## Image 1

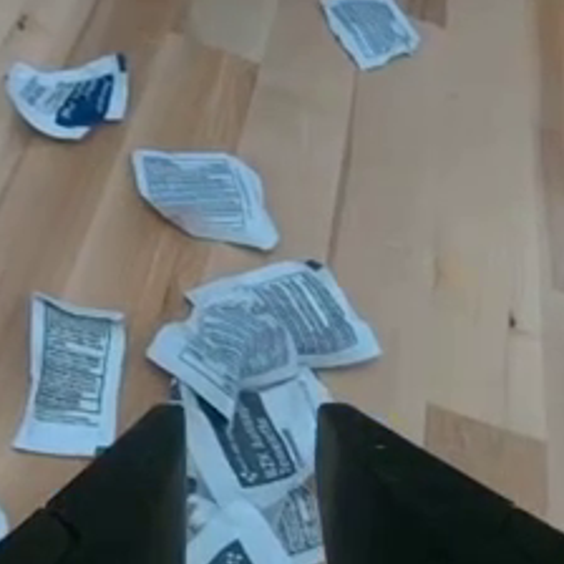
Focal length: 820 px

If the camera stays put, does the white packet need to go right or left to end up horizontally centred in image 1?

Right.

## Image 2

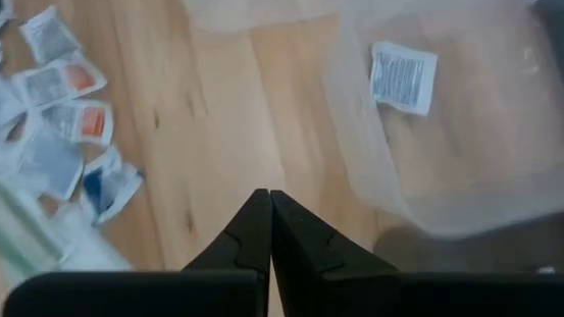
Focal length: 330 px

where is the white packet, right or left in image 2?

Left.

